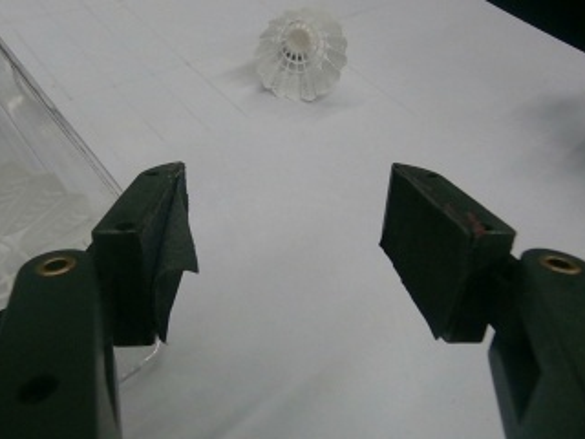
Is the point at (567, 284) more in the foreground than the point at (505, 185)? Yes
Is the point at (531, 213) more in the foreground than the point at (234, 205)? No
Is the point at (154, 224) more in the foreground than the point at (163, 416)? Yes
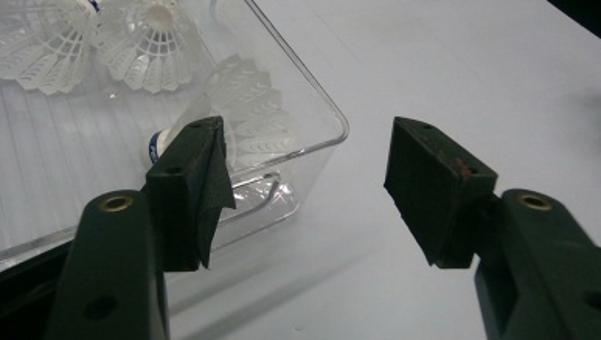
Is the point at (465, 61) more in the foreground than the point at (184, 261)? No
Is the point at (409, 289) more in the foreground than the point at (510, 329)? No
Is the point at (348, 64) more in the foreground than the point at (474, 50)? Yes
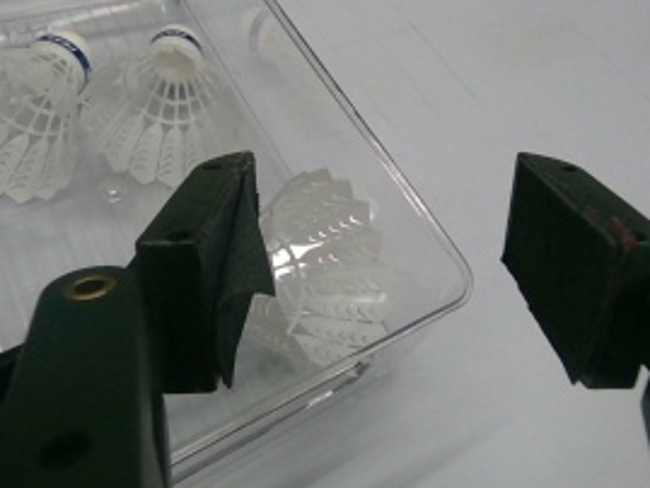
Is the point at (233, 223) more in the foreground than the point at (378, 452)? Yes
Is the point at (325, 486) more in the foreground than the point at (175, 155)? Yes
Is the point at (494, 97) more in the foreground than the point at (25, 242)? No
